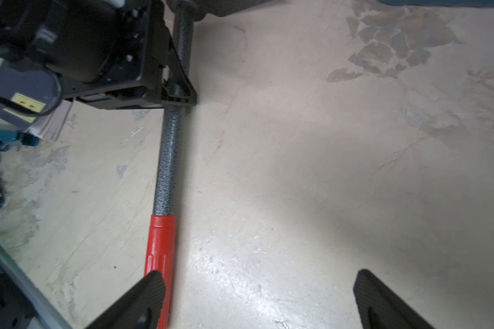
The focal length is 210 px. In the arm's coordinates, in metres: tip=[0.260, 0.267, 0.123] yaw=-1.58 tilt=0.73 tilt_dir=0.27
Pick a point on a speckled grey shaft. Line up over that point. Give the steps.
Speckled grey shaft: pixel (171, 155)
Going straight down, the gripper lands at: (287, 250)
Error right in the picture ≈ -0.121 m
Error up in the picture ≈ 0.088 m
Picture right, in the arm's axes = (cos(yaw), sin(yaw)) = (cos(-1.58), sin(-1.58)) = (-0.009, -1.000)
Picture up, in the arm's axes = (-sin(yaw), cos(yaw)) = (1.000, -0.009)
Move = error right × picture right + error up × picture up = -0.121 × (-0.009, -1.000) + 0.088 × (1.000, -0.009) = (0.089, 0.120) m
Target = tip + move = (0.260, 0.267) + (0.089, 0.120) = (0.349, 0.387) m
Distance to move = √(0.089² + 0.120²) = 0.149 m
Lined up already (within 0.02 m)? 0.149 ≥ 0.02, so no
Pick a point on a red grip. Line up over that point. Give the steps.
Red grip: pixel (159, 250)
Going straight down, the gripper lands at: (287, 250)
Error right in the picture ≈ -0.129 m
Error up in the picture ≈ -0.003 m
Picture right, in the arm's axes = (cos(yaw), sin(yaw)) = (cos(-1.58), sin(-1.58)) = (-0.009, -1.000)
Picture up, in the arm's axes = (-sin(yaw), cos(yaw)) = (1.000, -0.009)
Move = error right × picture right + error up × picture up = -0.129 × (-0.009, -1.000) + (-0.003) × (1.000, -0.009) = (-0.002, 0.129) m
Target = tip + move = (0.260, 0.267) + (-0.002, 0.129) = (0.258, 0.396) m
Distance to move = √((-0.002)² + 0.129²) = 0.129 m
Lined up already (within 0.02 m)? 0.129 ≥ 0.02, so no
